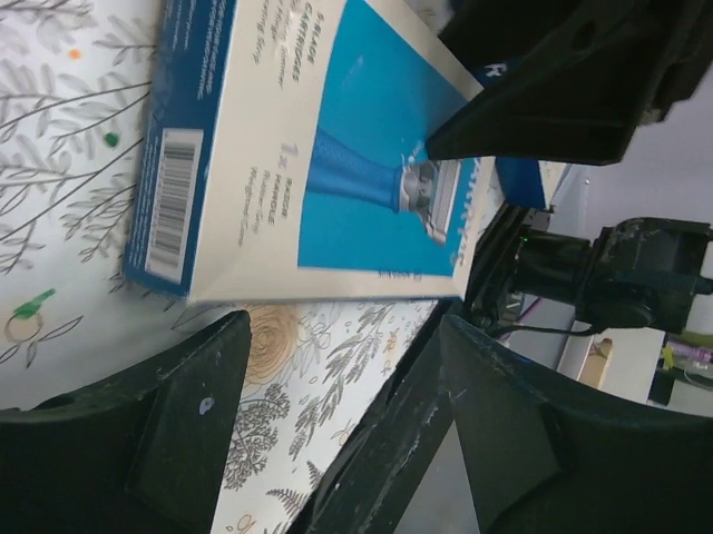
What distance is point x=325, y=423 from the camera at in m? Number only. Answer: 0.238
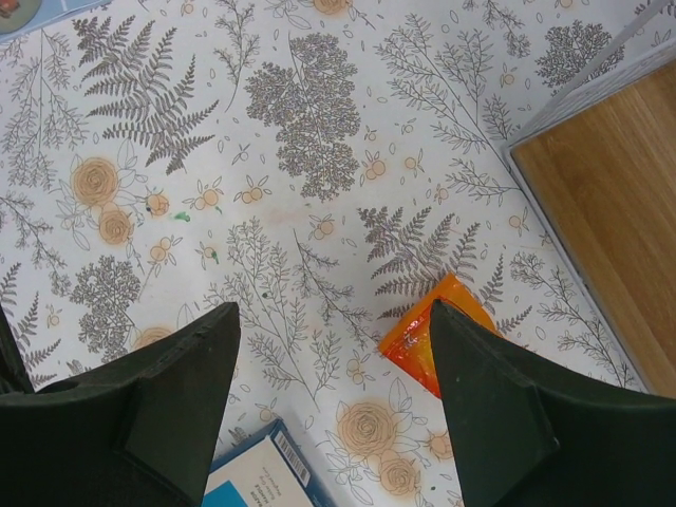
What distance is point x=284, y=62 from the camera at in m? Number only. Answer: 0.324
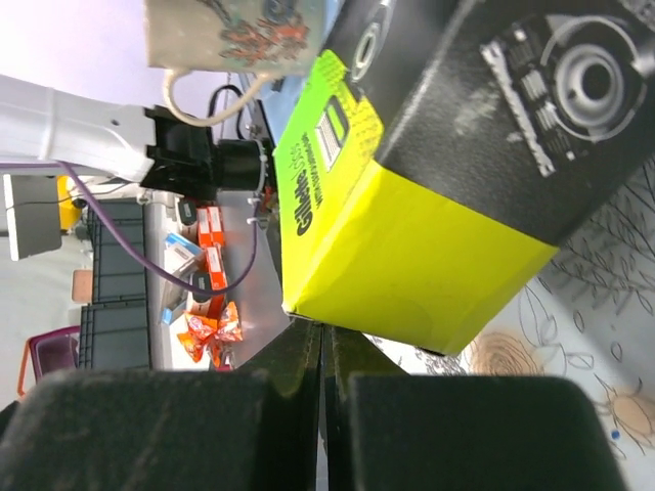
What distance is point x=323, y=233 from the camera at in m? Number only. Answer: 0.097
